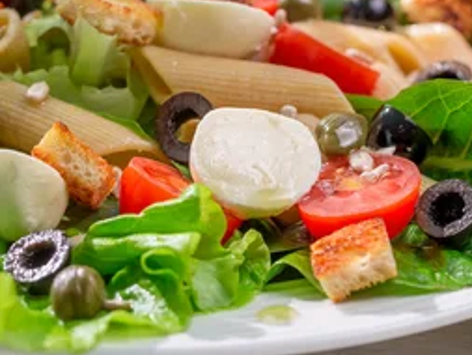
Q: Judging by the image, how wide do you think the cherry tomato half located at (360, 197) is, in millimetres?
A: That'd be about 24 millimetres.
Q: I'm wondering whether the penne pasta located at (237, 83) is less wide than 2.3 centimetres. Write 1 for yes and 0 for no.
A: 1
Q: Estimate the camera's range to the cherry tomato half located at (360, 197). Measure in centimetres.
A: It's about 50.7 centimetres away.
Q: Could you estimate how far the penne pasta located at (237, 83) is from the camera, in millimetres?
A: About 547 millimetres.
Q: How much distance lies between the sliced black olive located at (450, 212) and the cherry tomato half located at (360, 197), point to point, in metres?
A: About 0.019 metres apart.
